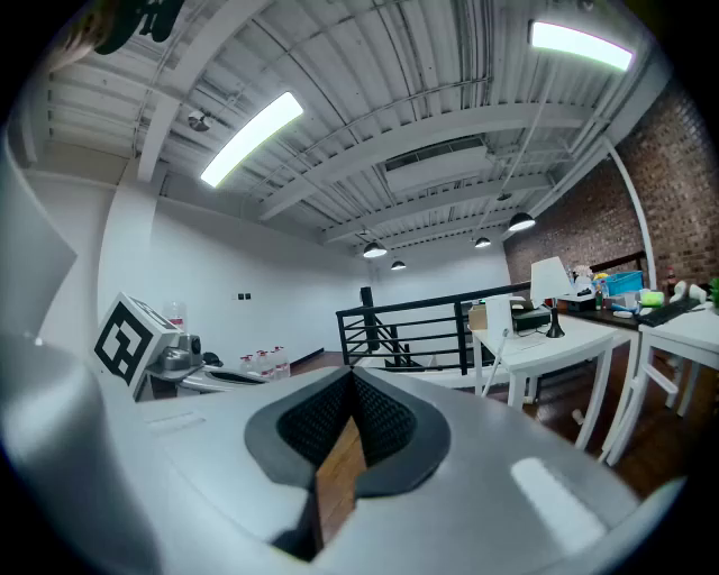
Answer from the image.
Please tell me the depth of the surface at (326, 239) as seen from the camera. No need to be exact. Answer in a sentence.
It's 4.2 m away.
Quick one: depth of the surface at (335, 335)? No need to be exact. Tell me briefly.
4.3 m from the camera.
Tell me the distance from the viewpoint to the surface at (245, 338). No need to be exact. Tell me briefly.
2.2 m from the camera.
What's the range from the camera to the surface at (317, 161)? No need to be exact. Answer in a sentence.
The camera is 2.0 m from the surface at (317, 161).
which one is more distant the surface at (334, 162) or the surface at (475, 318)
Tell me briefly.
The surface at (334, 162), by depth.
